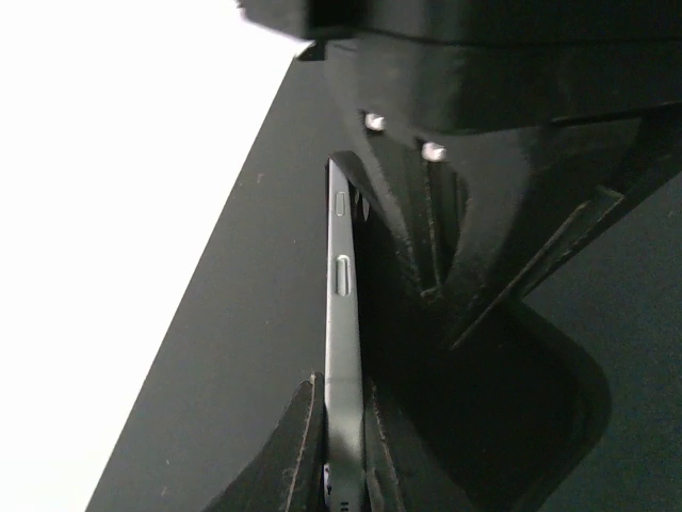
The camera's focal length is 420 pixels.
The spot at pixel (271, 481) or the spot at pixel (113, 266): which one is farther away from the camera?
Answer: Between the spot at pixel (271, 481) and the spot at pixel (113, 266), the object deeper in the scene is the spot at pixel (113, 266).
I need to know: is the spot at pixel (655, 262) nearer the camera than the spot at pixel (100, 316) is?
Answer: yes
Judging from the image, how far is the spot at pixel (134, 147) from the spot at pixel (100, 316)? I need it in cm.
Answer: The direct distance between the spot at pixel (134, 147) and the spot at pixel (100, 316) works out to 23.8 cm.
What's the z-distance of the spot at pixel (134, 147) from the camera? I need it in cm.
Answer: The camera depth at the spot at pixel (134, 147) is 53.4 cm.
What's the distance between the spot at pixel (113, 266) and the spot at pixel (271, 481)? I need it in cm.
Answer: The actual distance between the spot at pixel (113, 266) and the spot at pixel (271, 481) is close to 59.5 cm.
